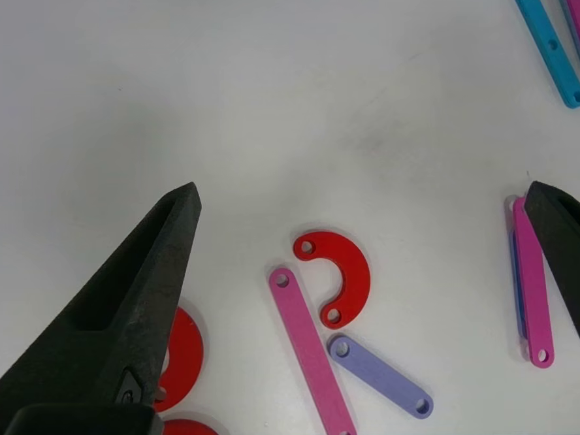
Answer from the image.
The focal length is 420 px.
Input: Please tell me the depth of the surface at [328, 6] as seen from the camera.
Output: 0.326 m
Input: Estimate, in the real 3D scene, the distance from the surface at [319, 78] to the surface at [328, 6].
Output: 0.061 m
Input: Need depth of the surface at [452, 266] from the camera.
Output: 0.310 m
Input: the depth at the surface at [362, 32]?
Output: 0.327 m
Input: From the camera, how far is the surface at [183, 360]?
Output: 0.273 m
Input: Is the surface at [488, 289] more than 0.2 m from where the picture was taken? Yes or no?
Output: yes
